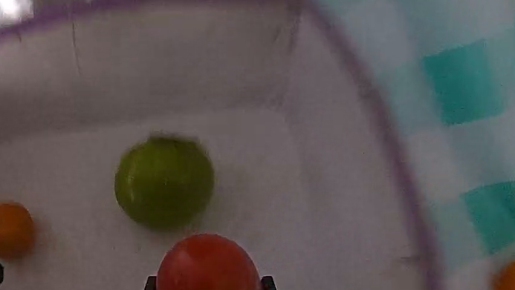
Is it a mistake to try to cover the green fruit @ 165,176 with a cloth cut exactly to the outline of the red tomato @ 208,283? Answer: yes
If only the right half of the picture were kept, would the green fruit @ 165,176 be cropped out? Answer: yes
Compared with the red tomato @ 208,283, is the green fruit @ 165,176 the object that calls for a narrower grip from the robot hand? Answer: no
